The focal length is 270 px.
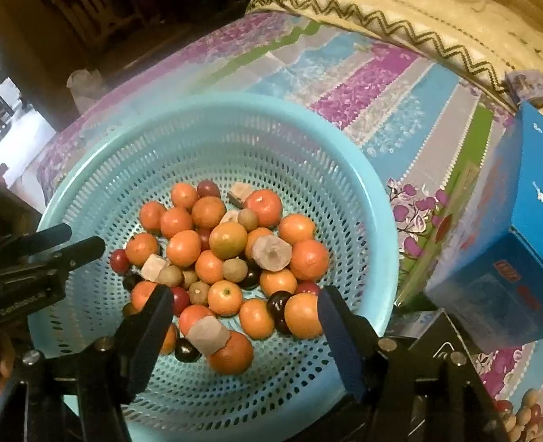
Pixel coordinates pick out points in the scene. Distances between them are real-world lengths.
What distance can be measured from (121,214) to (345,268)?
27.6 centimetres

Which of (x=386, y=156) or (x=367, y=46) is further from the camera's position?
(x=367, y=46)

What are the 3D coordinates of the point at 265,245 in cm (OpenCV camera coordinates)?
(-0.5, 2.2, 23.9)

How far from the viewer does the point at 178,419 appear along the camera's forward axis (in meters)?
0.15

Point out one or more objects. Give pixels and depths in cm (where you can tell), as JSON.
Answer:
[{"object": "round light-blue perforated basket", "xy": [375, 229], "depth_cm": 18.1}, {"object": "blue cardboard box", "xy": [526, 251]}]

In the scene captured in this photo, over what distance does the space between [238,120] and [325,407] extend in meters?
0.28

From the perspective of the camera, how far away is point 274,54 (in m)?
0.48

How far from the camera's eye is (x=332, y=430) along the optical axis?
11.7cm

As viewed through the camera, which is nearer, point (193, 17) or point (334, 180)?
point (334, 180)

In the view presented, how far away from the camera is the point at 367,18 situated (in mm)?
500

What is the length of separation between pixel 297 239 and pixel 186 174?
0.562ft

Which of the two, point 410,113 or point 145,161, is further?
point 410,113

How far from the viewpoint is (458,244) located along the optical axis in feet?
0.51

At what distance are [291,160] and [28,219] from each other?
1511 millimetres

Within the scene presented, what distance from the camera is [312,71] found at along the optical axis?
45.0cm

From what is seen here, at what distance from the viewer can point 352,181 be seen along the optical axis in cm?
20.8

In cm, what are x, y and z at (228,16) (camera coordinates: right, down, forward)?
(-16.3, -91.8, 92.1)

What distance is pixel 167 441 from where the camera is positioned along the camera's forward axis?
0.389 feet
